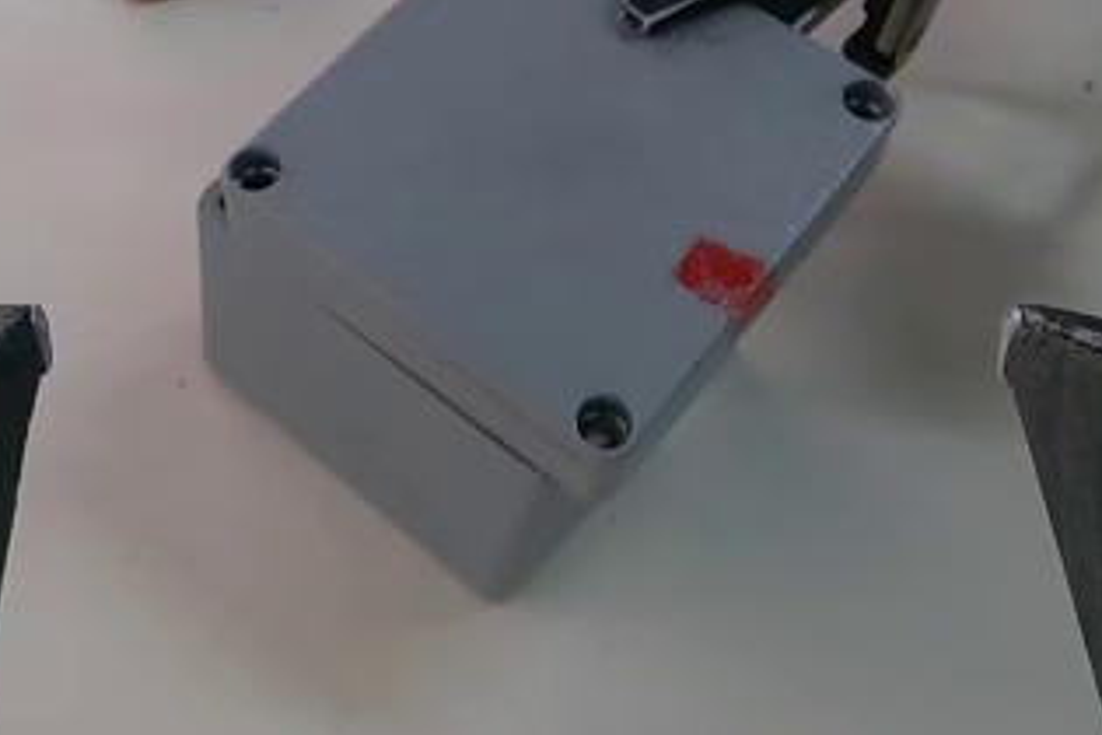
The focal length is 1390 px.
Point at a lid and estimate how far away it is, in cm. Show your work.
Location: (575, 183)
Endpoints: (373, 29), (754, 315)
Size in pixels = √((754 − 373)² + (315 − 29)²) = 476 px
Real size ≈ 7.1 cm
Depth = focal length × real size ÷ size in pixels = 1390 × 7.1 ÷ 476 = 20.7 cm
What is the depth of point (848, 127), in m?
0.204
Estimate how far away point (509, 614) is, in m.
0.222
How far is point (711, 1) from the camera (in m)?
0.214
